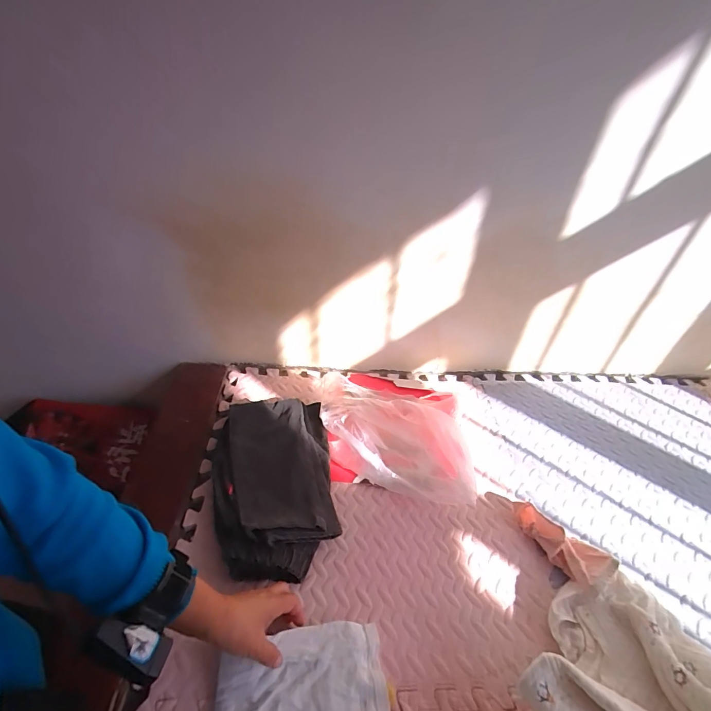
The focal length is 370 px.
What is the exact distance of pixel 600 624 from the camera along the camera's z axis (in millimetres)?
516

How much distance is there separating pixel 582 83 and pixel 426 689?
0.822 m

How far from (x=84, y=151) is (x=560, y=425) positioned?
3.482 ft

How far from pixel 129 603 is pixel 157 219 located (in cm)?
62.2

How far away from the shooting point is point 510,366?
0.913m

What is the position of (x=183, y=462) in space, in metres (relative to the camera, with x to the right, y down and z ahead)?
(-0.313, 0.195, 0.676)

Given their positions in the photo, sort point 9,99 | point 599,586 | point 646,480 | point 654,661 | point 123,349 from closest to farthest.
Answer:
point 654,661 → point 599,586 → point 9,99 → point 646,480 → point 123,349

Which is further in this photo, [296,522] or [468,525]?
[468,525]

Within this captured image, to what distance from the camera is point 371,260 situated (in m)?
0.741

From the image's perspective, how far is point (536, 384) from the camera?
35.66 inches

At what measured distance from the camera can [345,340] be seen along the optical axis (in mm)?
865

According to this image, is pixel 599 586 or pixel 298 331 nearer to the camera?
pixel 599 586

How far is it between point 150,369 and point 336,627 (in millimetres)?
671

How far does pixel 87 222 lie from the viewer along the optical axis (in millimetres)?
709

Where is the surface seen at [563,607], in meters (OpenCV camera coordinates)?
(0.297, 0.360, 0.531)

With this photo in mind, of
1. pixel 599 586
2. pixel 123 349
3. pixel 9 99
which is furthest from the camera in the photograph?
pixel 123 349

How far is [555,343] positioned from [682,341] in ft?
0.989

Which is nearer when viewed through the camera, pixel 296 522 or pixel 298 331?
pixel 296 522

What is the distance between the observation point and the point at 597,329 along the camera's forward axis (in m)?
0.862

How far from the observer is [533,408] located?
0.849 metres

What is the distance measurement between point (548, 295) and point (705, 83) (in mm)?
389

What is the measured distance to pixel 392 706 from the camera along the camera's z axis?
45.2cm

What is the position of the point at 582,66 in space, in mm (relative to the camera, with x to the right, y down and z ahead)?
(290, -368, 474)
